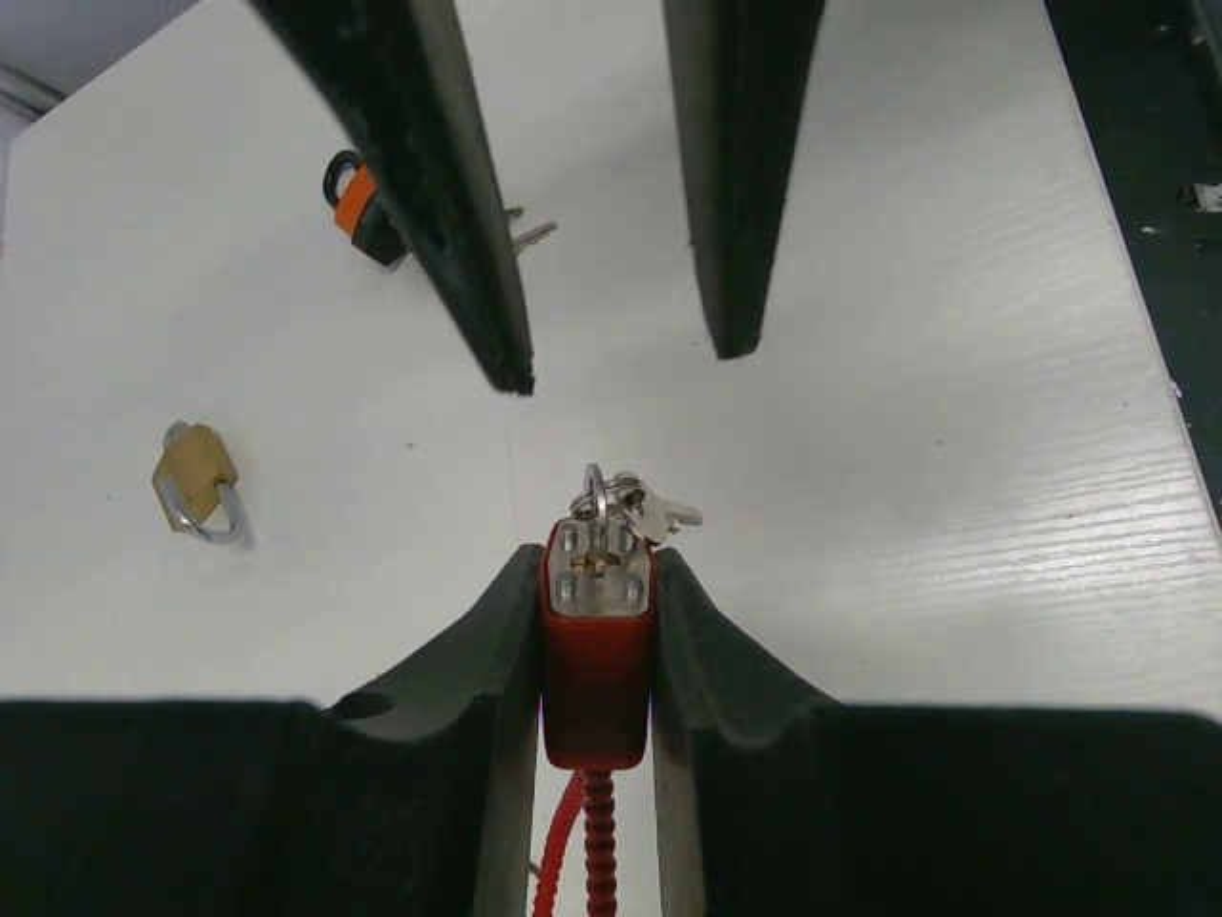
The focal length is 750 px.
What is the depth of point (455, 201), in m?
0.070
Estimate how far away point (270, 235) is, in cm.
43.4
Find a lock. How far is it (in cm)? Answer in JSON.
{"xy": [193, 476], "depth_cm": 40.2}
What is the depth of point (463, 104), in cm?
7.6
